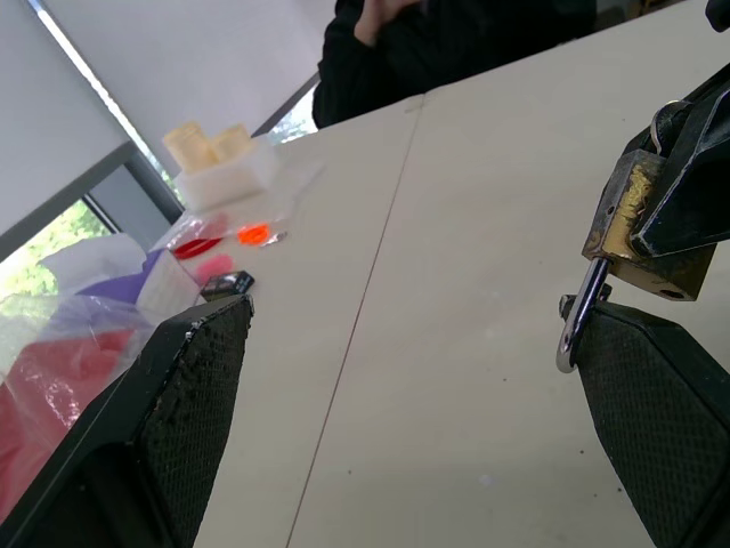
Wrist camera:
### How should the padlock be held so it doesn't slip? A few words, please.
Grip its solid body firmly.

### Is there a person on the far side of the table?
Yes, someone in dark clothing is partly visible there.

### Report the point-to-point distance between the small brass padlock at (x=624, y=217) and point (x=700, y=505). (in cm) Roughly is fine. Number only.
5

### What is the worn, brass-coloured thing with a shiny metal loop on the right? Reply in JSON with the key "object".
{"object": "padlock"}

